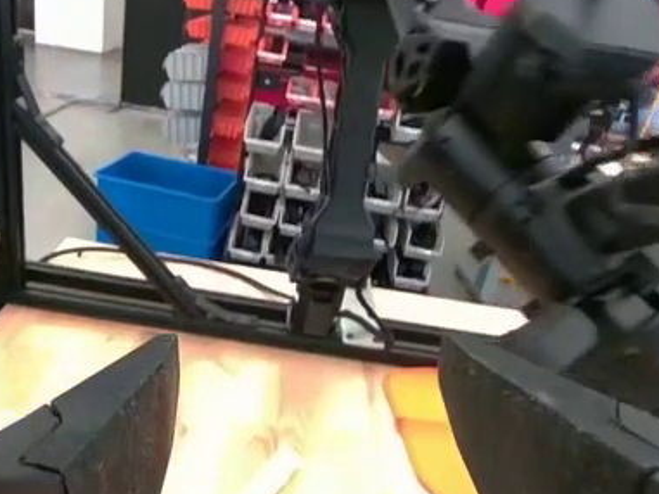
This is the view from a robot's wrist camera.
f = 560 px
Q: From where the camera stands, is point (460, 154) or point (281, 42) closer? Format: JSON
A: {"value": "point (460, 154)"}
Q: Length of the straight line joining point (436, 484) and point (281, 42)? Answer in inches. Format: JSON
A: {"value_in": 75.9}
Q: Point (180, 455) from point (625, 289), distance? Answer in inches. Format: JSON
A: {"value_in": 14.3}
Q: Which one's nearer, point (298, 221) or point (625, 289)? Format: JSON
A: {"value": "point (625, 289)"}
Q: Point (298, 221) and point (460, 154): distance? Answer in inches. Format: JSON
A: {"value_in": 78.9}
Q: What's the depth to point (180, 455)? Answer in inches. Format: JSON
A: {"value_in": 18.4}
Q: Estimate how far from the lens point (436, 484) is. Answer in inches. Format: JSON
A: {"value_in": 19.9}
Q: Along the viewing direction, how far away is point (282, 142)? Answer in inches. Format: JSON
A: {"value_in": 85.2}
